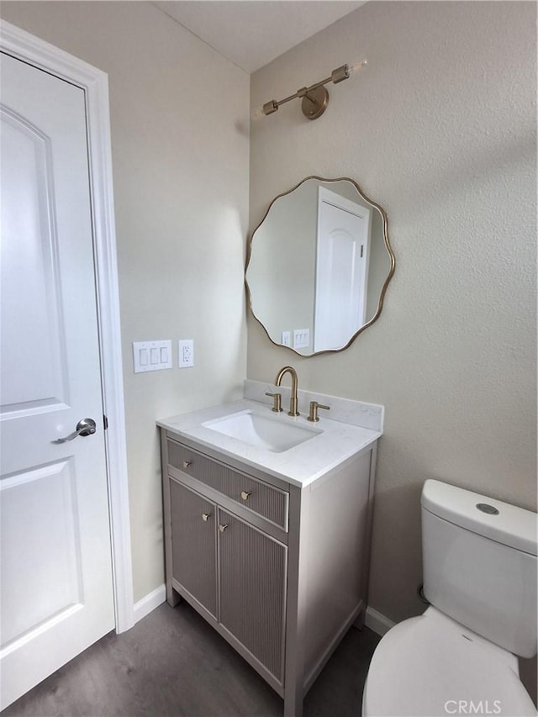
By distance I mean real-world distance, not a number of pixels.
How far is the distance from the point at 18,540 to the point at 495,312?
1728mm

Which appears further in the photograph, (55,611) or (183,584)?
(183,584)

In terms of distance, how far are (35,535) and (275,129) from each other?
75.9 inches

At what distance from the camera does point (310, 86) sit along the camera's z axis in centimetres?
137

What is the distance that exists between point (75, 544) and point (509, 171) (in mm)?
1942

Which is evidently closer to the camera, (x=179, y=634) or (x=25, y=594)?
(x=25, y=594)

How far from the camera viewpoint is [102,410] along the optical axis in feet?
4.23

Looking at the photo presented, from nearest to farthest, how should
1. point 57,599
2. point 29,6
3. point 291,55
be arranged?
point 29,6 → point 57,599 → point 291,55

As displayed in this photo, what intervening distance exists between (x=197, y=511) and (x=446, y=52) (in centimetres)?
185

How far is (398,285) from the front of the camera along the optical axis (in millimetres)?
1282

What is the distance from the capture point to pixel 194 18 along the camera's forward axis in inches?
52.3

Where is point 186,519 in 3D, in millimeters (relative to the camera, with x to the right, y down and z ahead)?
(-348, 679, 1432)

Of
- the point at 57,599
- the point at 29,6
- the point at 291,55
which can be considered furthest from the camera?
the point at 291,55

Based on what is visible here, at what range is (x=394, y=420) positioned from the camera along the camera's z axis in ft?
4.39

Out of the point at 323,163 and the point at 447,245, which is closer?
the point at 447,245

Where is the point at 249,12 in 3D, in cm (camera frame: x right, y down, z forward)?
(-8, -133, 130)

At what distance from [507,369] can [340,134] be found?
1.09 m

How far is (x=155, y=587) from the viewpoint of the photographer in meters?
1.57

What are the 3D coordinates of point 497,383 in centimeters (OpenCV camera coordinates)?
(73, 8, 109)

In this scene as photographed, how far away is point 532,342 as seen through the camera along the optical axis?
1.02 meters

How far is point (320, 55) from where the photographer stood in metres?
1.41

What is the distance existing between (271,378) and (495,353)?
0.98 metres

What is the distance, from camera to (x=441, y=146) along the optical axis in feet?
3.76
